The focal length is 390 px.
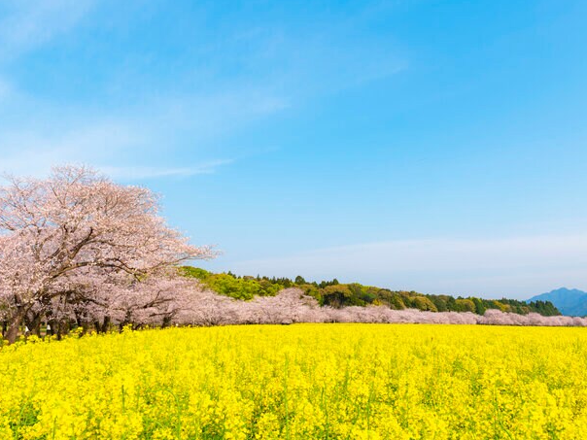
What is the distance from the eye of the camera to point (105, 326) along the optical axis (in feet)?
114

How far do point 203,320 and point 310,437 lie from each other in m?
56.3

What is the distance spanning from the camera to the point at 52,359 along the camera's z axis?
30.6 feet

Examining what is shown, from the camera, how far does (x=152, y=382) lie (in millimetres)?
7179

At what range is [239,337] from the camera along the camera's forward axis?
16.7m

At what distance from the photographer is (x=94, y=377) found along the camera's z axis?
8.08 meters

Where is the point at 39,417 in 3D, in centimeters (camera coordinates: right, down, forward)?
(-280, 218, 443)

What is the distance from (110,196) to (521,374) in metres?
25.9

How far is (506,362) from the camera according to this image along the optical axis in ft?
36.0

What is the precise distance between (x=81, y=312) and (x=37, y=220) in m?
12.0

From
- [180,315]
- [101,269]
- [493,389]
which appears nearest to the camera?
[493,389]

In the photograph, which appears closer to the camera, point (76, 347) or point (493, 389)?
point (493, 389)

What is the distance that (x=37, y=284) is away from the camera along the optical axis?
20.9 meters

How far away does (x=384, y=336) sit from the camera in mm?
18865

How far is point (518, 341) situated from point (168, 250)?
22666mm

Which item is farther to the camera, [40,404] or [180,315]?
[180,315]

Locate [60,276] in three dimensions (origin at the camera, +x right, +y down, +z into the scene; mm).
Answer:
(-13586, 3305, 23429)

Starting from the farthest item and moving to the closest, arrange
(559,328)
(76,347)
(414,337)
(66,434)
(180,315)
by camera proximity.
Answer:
(180,315) > (559,328) > (414,337) > (76,347) > (66,434)

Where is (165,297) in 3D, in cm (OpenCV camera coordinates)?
(-1238, 757, 3850)

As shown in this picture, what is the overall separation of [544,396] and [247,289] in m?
72.4

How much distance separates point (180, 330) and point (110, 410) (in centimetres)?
1502

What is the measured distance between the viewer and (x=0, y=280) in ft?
75.1

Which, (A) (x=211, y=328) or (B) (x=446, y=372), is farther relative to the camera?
(A) (x=211, y=328)
